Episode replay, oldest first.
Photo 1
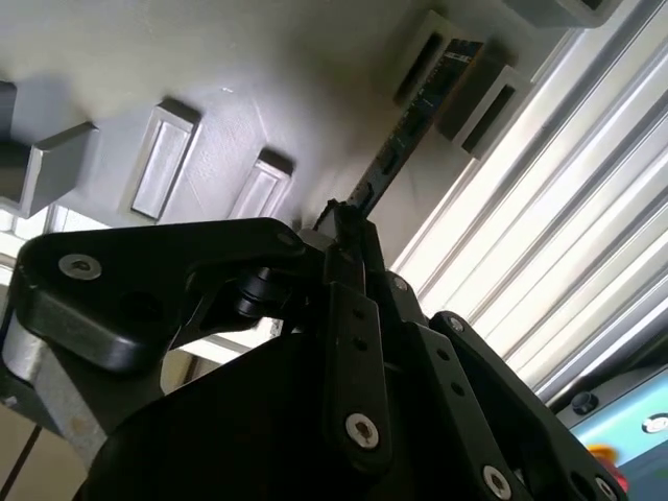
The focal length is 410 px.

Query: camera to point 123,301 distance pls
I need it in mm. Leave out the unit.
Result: 69
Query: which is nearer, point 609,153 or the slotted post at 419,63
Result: slotted post at 419,63
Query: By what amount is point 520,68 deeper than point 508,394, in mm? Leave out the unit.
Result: 85
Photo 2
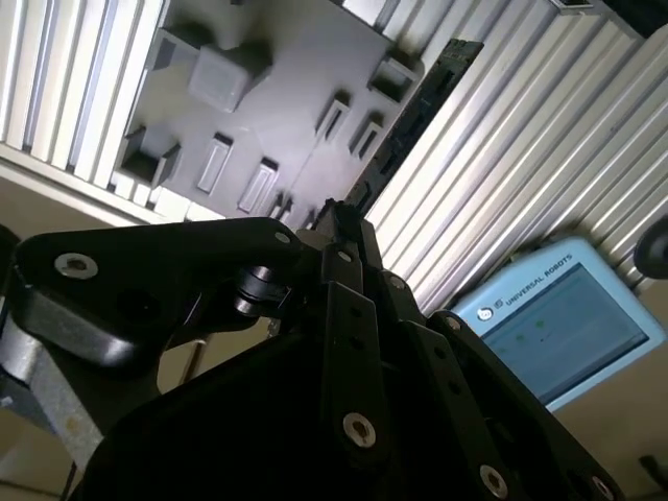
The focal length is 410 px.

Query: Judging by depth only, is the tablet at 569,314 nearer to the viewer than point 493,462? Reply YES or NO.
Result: NO.
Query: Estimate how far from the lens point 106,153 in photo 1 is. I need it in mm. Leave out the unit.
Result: 190
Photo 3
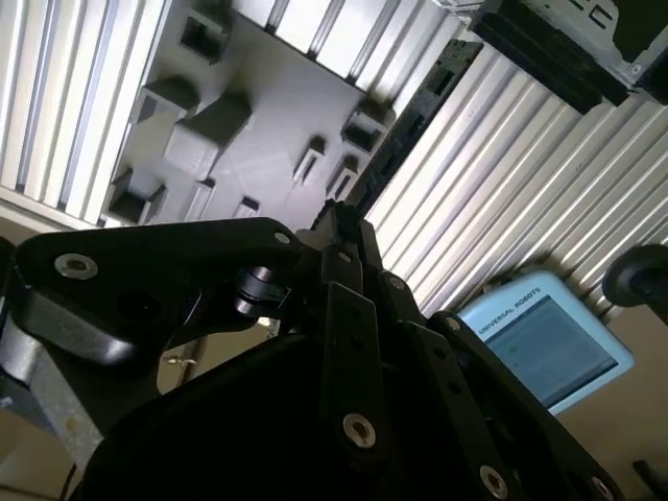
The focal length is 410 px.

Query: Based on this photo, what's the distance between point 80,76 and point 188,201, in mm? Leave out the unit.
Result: 139
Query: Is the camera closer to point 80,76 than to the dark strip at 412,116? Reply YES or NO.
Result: NO.
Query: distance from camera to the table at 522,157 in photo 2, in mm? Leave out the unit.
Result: 395
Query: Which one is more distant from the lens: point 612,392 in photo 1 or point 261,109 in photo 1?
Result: point 612,392 in photo 1
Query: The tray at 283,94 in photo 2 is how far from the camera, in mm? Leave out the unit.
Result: 360
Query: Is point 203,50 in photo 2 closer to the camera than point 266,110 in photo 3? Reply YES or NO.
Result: YES.
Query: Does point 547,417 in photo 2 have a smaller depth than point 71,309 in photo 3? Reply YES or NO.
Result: NO.
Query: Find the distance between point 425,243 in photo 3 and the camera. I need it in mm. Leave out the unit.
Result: 442
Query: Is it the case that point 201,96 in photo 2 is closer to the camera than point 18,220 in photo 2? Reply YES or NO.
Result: YES.
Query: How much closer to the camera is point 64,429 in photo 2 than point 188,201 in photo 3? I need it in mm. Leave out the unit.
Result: 337
